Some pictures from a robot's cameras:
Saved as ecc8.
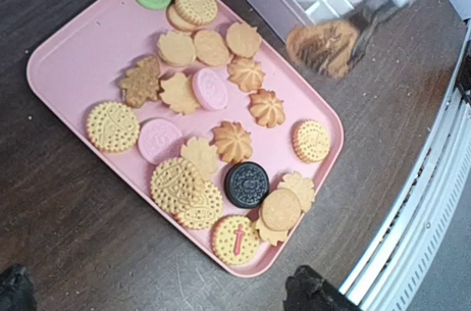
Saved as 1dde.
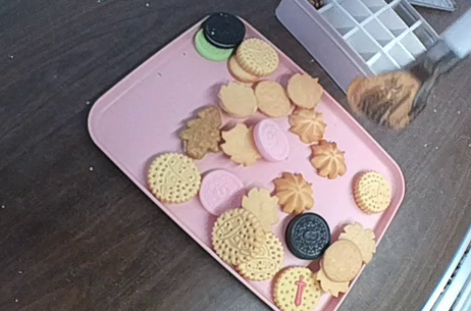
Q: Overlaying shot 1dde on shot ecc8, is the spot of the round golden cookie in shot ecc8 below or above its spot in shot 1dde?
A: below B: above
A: B
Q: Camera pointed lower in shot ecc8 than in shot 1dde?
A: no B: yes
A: B
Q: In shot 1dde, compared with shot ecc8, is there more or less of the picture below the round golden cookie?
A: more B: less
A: B
